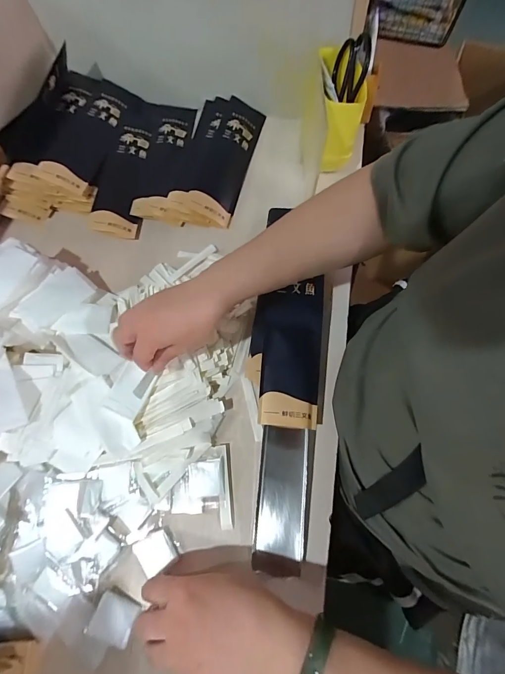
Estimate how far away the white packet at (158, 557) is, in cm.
38.6
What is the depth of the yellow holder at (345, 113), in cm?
56.1
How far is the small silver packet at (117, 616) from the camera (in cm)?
36.3
